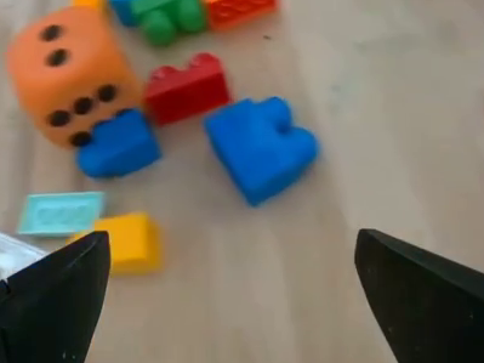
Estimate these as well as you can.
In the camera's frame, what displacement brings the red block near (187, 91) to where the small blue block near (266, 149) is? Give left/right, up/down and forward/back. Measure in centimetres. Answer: 5.2 cm to the right; 4.8 cm down; 4.4 cm back
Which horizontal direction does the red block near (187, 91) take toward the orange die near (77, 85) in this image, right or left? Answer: Left
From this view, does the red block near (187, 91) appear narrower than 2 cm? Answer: No
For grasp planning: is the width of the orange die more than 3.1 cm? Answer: Yes
